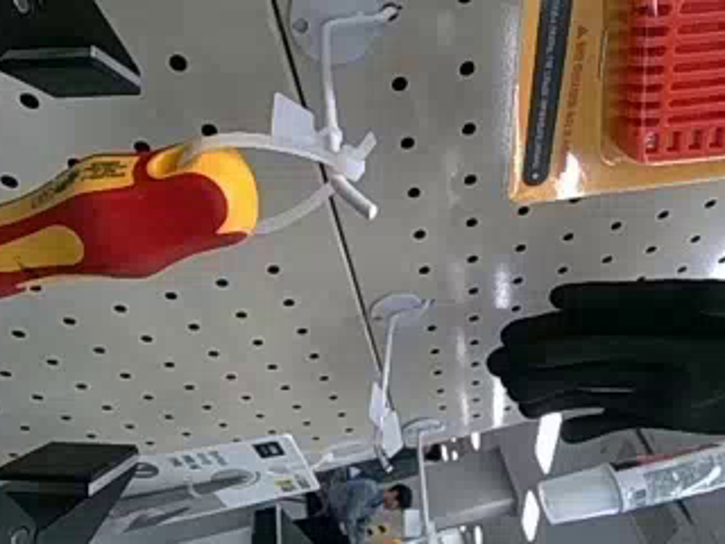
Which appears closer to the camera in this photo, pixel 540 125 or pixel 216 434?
pixel 540 125

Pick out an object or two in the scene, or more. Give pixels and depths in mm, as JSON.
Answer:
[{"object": "dark printed strip", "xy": [547, 96], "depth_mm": 129}, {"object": "screwdriver", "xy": [159, 221], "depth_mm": 118}, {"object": "yellow package", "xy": [585, 114], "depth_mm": 133}, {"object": "white tube", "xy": [703, 474], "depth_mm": 389}]

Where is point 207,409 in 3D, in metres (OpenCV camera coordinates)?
(-0.113, 0.101, 0.361)

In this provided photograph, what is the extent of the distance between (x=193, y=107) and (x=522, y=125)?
0.132 m

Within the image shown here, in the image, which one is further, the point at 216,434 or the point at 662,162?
the point at 216,434

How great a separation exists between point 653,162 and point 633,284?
0.120 metres

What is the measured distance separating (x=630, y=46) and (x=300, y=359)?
268 mm

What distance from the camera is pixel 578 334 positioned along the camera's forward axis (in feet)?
0.790

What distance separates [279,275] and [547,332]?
0.477ft

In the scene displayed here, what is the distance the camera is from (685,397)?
0.778ft

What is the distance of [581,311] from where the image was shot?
9.62 inches

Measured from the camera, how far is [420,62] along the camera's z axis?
20.2 cm

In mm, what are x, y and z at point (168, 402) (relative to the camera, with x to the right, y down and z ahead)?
(-135, 91, 345)

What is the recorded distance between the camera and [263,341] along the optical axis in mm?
315

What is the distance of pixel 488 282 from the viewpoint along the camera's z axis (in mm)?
308

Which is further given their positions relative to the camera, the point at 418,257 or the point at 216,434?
the point at 216,434

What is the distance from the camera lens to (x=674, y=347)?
22.6cm

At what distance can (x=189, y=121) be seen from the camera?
203mm
